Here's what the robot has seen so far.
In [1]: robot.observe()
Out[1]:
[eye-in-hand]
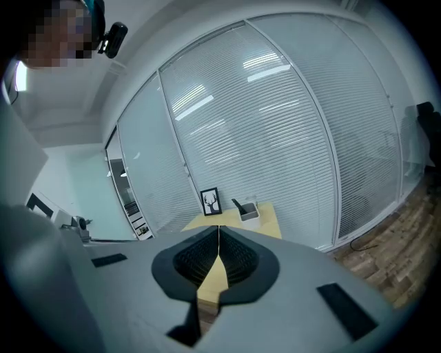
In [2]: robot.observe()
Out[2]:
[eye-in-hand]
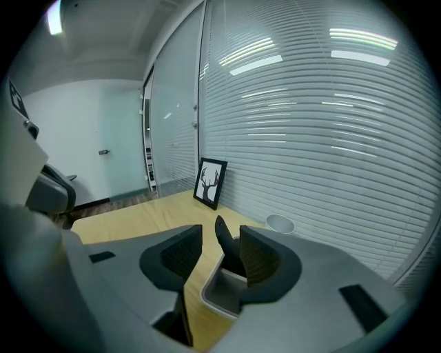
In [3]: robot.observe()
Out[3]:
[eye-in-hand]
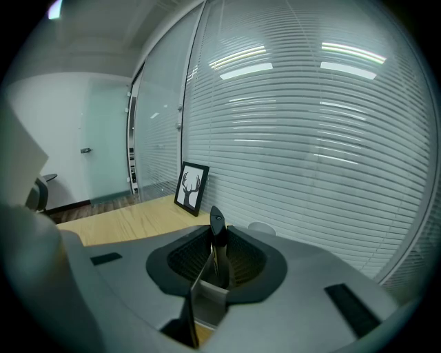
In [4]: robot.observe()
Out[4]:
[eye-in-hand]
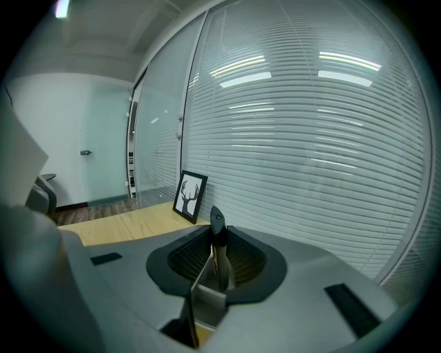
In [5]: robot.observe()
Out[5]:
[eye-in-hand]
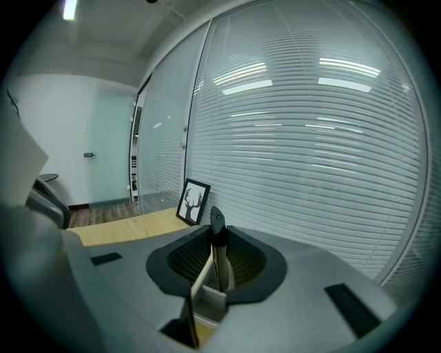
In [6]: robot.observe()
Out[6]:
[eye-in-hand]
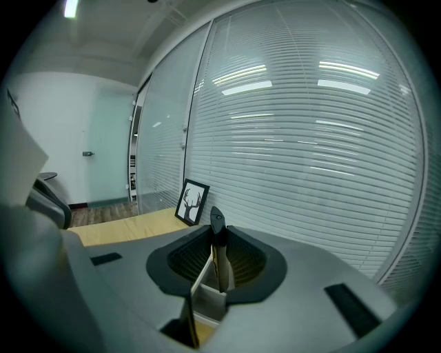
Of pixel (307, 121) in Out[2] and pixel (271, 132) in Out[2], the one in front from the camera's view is pixel (307, 121) in Out[2].
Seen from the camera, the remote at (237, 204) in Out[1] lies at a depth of 20.2 inches.
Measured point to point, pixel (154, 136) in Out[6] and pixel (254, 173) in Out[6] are 35.4 inches apart.
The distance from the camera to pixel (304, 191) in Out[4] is 10.1 inches.
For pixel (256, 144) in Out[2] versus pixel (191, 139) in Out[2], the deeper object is pixel (191, 139) in Out[2].
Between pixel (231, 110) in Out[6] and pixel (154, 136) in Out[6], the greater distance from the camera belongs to pixel (154, 136) in Out[6].
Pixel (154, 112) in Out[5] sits 32.4 inches from the camera.
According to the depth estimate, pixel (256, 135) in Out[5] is 13.8 inches from the camera.
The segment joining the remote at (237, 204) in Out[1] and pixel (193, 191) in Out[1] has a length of 19.0 inches.
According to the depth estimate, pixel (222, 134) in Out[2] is 17.3 inches from the camera.
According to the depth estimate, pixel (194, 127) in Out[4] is 18.8 inches from the camera.
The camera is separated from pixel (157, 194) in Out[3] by 31.1 inches.
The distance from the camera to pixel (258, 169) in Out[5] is 14.0 inches.
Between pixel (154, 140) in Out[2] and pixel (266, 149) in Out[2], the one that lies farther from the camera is pixel (154, 140) in Out[2].
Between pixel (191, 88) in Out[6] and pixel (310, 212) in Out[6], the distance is 31.8 inches.
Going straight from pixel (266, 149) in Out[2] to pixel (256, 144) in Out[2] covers 1.6 inches.
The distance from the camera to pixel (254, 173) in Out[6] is 14.5 inches.
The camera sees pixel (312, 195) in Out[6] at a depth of 10.3 inches.
